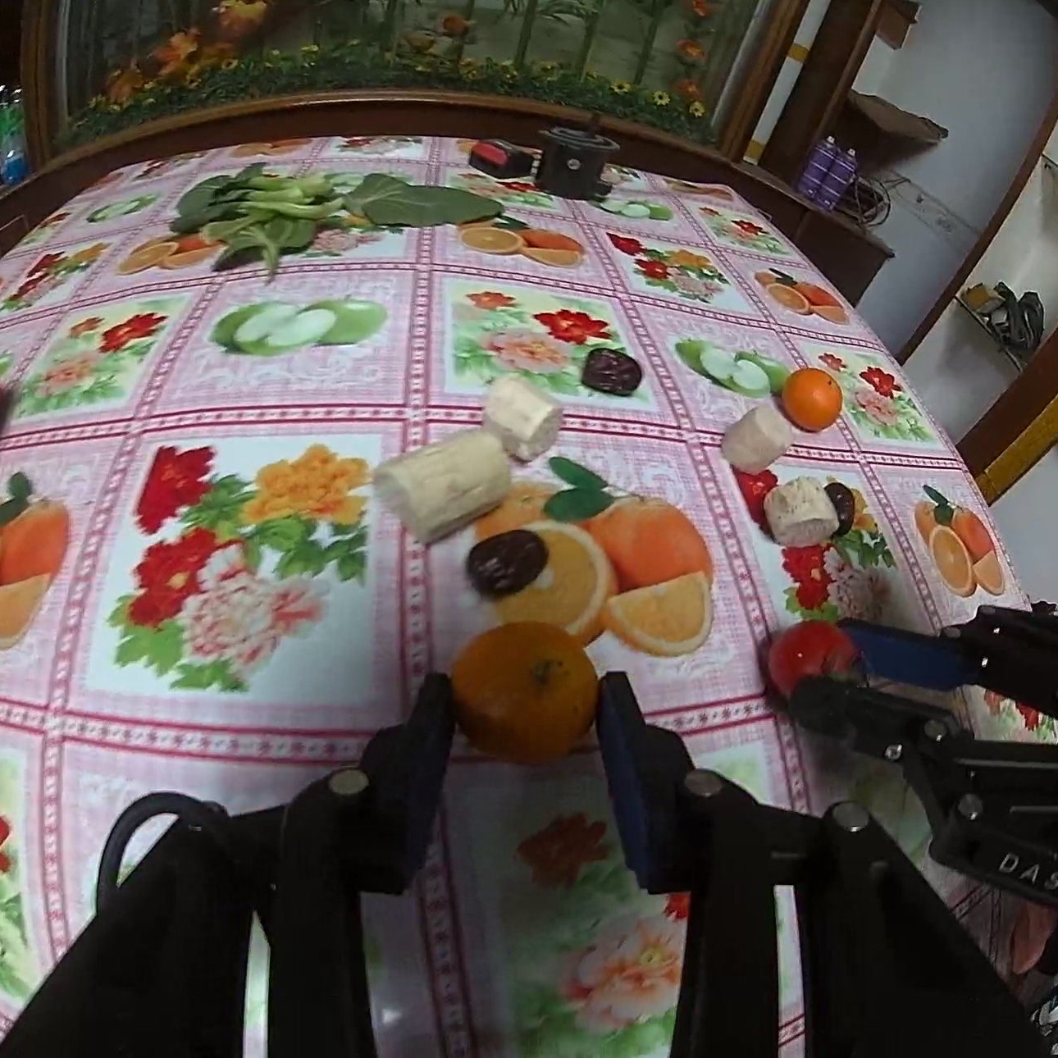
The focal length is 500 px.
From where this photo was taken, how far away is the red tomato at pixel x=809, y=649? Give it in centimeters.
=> Roughly 14.0 cm.
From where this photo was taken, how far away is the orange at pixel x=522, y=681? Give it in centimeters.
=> Roughly 10.5 cm.
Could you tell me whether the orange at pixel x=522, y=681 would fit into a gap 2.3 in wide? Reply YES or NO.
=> YES.
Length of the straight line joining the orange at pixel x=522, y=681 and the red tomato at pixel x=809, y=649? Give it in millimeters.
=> Roughly 98 mm.
